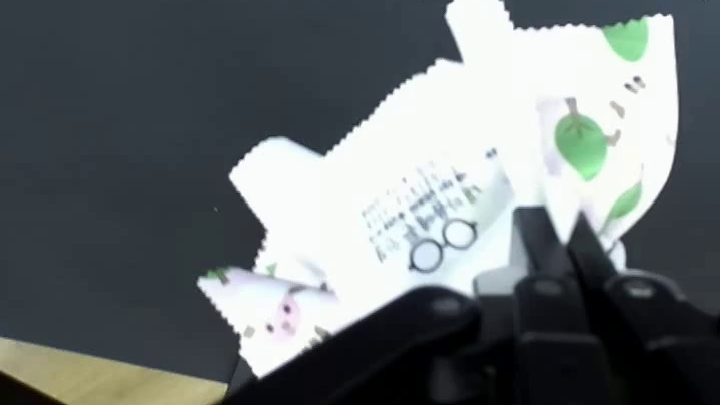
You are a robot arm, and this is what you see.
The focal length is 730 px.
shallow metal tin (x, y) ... No shallow metal tin visible
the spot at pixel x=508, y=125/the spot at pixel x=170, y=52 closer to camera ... spot at pixel x=508, y=125
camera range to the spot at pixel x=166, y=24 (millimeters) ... 438
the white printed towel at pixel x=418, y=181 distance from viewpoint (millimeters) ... 197
